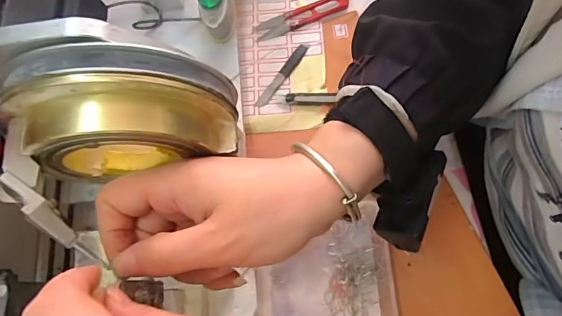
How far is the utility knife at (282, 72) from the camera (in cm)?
41.0
